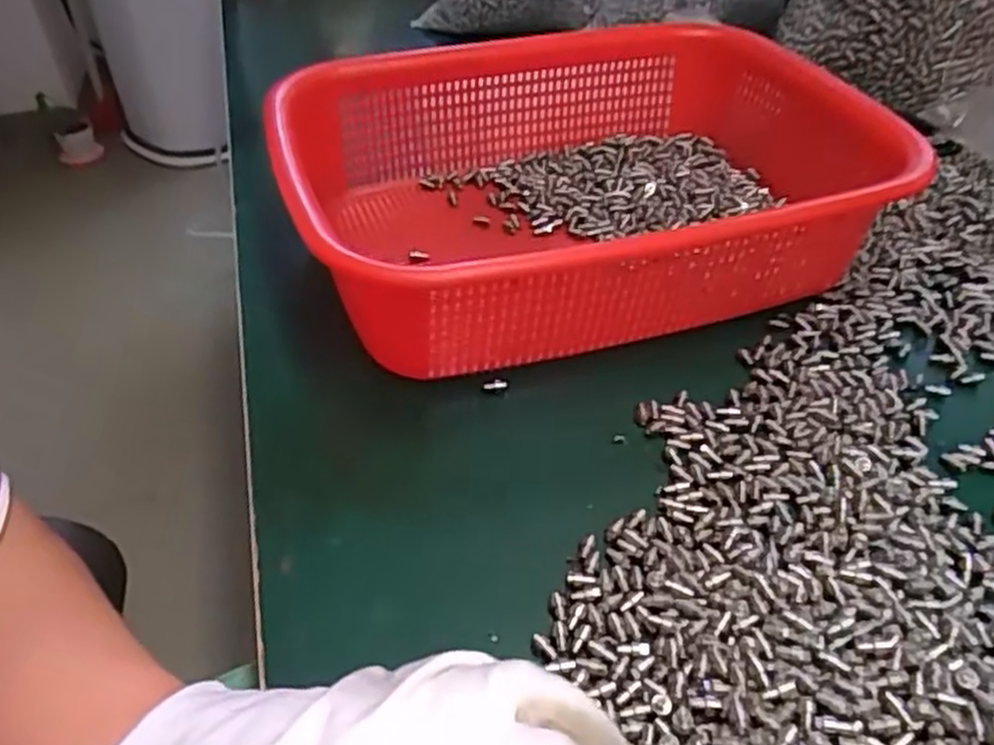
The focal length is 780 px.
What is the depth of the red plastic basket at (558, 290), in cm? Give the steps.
Edges: (296, 232), (933, 152)
Physical size ~ 32.9 cm
Apparent size = sqrt((933 - 296)**2 + (232 - 152)**2) = 642 px
Distance = focal length * physical size / apparent size = 780 * 32.9 / 642 = 40.0 cm
